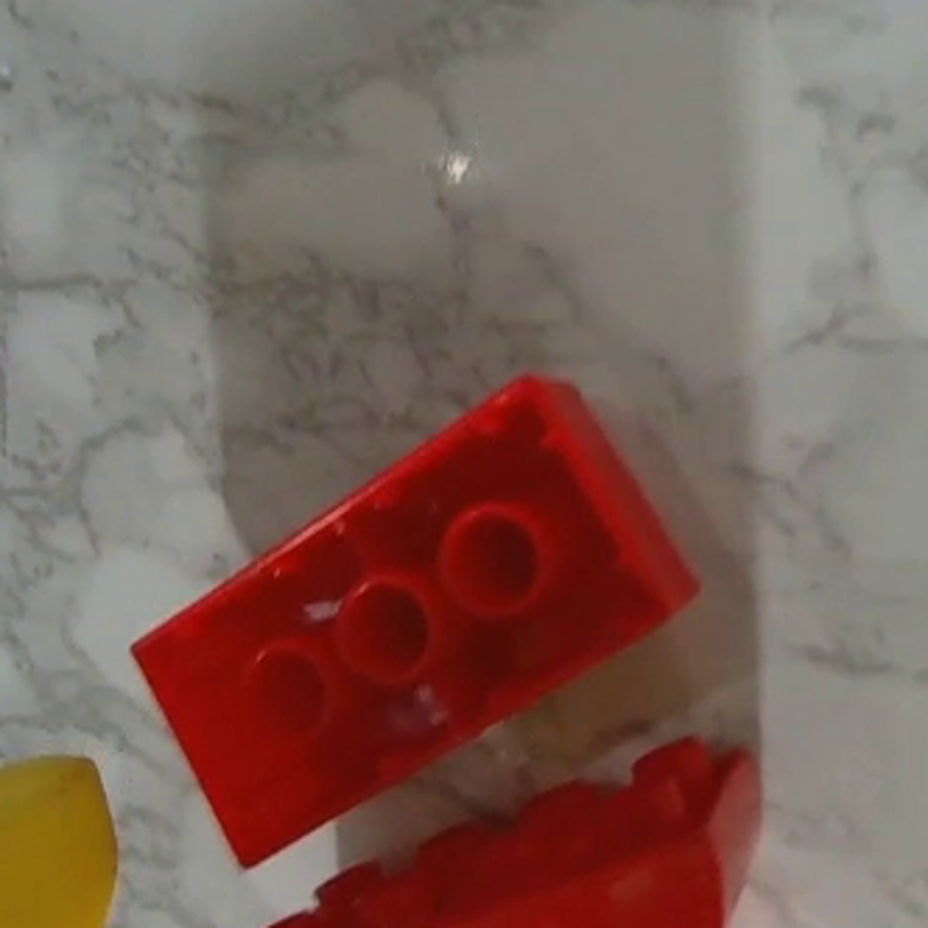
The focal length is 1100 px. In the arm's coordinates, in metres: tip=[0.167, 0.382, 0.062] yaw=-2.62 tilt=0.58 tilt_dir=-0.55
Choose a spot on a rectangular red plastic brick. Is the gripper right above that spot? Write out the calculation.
Rectangular red plastic brick: pixel (417, 619)
Going straight down, the gripper lands at: (680, 721)
Gap right in the image ≈ -0.031 m
Gap up in the image ≈ 0.011 m
Image right, in the arm's axes = (cos(yaw), sin(yaw)) = (cos(-2.62), sin(-2.62)) = (-0.867, -0.498)
Image up, in the arm's axes = (-sin(yaw), cos(yaw)) = (0.498, -0.867)
Move = gap right · image right + gap up · image up = -0.031 · (-0.867, -0.498) + 0.011 · (0.498, -0.867) = (0.032, 0.006) m
Target = tip + move = (0.167, 0.382) + (0.032, 0.006) = (0.199, 0.388) m
Length of the move = √(0.032² + 0.006²) = 0.033 m
Lined up (within 0.02 m)? 0.033 ≥ 0.02, so no
